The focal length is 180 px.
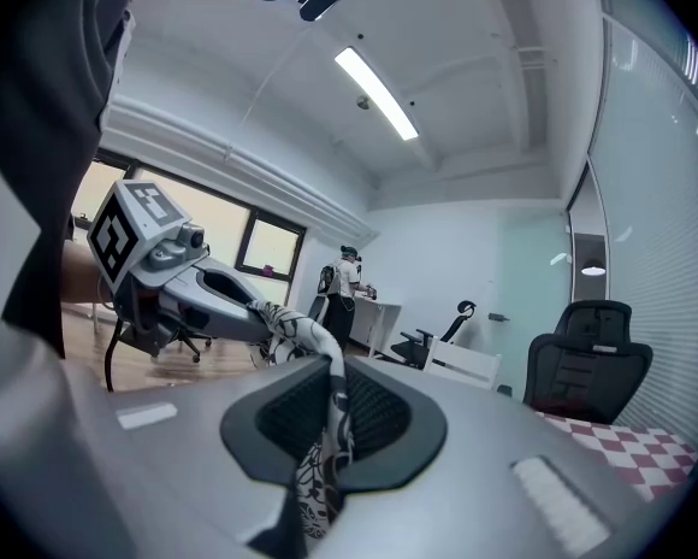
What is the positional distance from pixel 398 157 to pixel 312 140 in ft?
5.087

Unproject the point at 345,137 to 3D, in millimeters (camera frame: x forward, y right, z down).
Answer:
(2537, -30, -2370)

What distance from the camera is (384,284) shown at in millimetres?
2997

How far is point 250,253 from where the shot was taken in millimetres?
2450

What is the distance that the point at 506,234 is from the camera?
1.846 metres

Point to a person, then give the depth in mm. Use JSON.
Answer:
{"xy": [343, 289], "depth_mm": 2251}

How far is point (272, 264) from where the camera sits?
2.740m

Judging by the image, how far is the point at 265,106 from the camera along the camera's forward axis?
177.6 cm

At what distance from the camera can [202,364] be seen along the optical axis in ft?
4.450

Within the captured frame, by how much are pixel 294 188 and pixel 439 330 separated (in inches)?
104.73

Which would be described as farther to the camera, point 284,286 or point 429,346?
point 284,286

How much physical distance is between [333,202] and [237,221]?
1.425m

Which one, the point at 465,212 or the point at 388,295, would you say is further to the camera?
the point at 388,295

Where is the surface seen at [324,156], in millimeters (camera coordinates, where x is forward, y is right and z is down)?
(2600, -397, -2043)

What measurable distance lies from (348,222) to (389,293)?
1.366m

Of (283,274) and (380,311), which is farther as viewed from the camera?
(283,274)

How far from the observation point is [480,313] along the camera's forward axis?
1.965 meters

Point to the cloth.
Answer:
[327,427]

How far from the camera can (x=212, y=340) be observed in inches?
72.97
